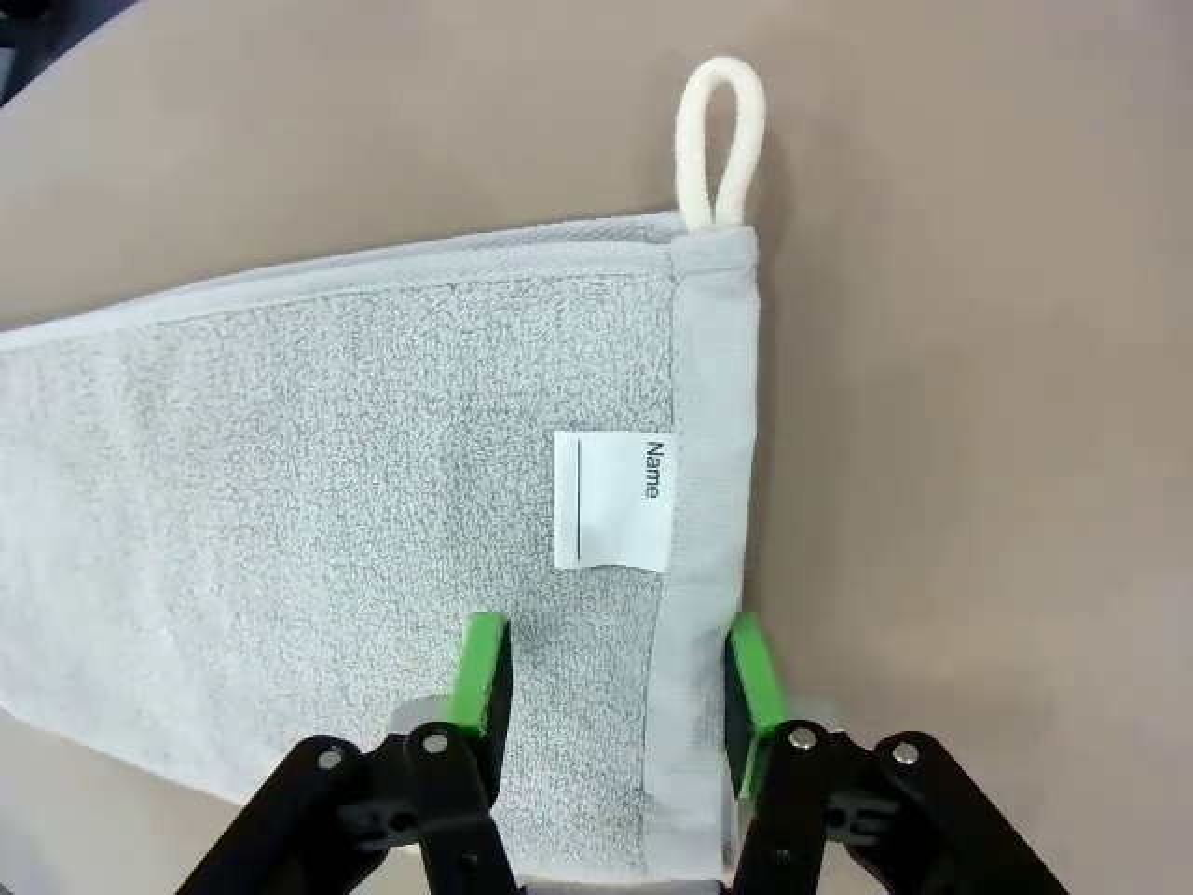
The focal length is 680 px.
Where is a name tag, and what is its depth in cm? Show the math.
Pixel: (614, 496)
Endpoints: (554, 501), (673, 501)
Apparent size = 673 - 554 = 119 px
Physical size ≈ 2.6 cm
Distance = focal length * physical size / apparent size = 680 * 2.6 / 119 = 14.9 cm
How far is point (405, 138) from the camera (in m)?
0.145
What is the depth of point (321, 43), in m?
0.142
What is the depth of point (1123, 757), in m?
0.144
